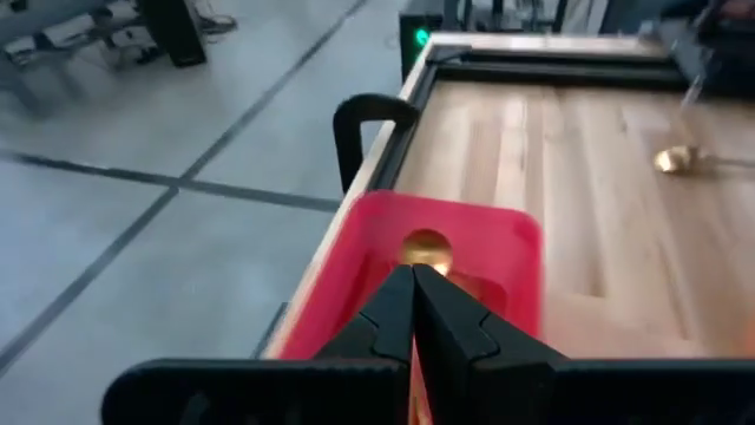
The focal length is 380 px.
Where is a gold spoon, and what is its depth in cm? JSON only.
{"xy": [426, 247], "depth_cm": 27.4}
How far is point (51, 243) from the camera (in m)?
1.627
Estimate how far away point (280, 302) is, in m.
1.277
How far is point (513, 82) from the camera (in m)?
0.516
